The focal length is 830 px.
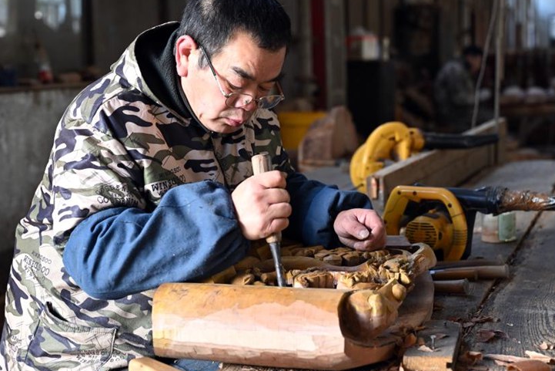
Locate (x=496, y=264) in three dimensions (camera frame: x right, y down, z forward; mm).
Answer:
(628, 225, 2368)

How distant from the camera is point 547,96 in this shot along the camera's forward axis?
11771mm

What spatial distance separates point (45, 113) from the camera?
535 centimetres

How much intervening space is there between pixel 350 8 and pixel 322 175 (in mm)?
7996

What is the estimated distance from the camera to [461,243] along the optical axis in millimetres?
2572

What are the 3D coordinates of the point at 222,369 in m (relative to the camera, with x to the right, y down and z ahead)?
(-0.11, 0.37, 1.65)

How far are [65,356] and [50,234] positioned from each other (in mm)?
280

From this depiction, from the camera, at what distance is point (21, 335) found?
78.0 inches

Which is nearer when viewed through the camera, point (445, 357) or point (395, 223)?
point (445, 357)

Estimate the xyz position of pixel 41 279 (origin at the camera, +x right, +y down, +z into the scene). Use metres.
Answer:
(-0.54, 0.22, 1.90)

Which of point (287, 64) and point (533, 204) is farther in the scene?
point (287, 64)

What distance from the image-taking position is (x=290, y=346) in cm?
156

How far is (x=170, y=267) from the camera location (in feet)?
5.61

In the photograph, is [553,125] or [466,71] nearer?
[466,71]

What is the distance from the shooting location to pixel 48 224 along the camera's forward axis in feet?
6.20

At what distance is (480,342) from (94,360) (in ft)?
2.79

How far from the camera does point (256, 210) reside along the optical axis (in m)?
1.71

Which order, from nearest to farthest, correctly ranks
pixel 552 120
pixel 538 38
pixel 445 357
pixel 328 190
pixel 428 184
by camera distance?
pixel 445 357, pixel 328 190, pixel 428 184, pixel 552 120, pixel 538 38

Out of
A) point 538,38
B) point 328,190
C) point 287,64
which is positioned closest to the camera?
point 328,190

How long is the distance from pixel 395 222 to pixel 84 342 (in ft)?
4.03

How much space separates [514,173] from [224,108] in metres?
2.95

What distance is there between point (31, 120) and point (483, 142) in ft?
9.39

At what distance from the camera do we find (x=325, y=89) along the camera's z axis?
9993 millimetres
